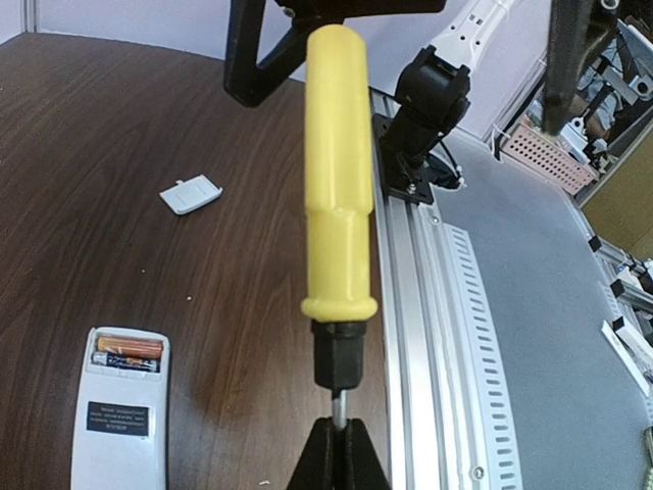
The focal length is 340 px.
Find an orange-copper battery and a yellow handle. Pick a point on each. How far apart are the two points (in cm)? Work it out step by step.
Orange-copper battery: at (135, 347), depth ≈ 18.2 cm
Yellow handle: at (339, 130), depth ≈ 7.8 cm
Gap in the image plane ≈ 15.1 cm
Depth gap = 18.2 - 7.8 = 10.4 cm
Straight-line distance = √(gap in the image plane² + depth gap²) = √(15.1² + 10.4²) = 18.3 cm
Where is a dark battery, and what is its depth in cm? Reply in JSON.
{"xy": [109, 359], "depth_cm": 17.0}
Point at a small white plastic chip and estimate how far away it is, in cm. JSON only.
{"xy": [191, 194], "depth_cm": 28.5}
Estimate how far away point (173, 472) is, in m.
0.157
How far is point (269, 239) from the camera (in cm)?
29.1
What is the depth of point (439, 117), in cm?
36.5
